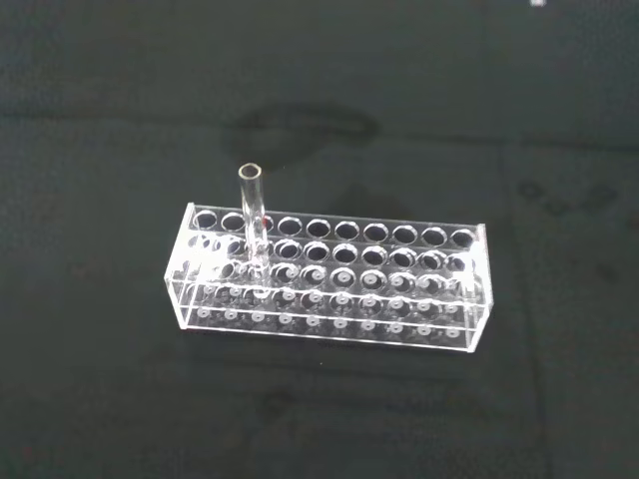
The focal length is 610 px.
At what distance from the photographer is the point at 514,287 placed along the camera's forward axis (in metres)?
0.555

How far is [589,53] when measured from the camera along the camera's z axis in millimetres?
790

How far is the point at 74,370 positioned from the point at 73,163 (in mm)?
250

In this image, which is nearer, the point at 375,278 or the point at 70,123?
the point at 375,278

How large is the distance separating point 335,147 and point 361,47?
0.195m

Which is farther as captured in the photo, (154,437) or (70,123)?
(70,123)

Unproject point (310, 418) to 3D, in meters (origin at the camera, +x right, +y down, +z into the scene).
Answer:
(-0.010, 0.138, 0.474)

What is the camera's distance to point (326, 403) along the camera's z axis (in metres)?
0.481

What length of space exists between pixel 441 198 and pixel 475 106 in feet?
0.523

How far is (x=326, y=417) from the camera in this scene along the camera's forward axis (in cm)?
47.4

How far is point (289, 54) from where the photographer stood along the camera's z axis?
2.567 ft

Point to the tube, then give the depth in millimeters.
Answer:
(253, 226), 471 millimeters

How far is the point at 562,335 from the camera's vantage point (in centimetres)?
52.4

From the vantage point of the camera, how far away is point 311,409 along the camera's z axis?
478 mm

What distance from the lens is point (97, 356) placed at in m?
0.506

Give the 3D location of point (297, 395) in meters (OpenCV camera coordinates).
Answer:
(-0.020, 0.124, 0.485)

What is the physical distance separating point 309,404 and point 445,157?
0.321m

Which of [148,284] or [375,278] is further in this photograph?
[148,284]
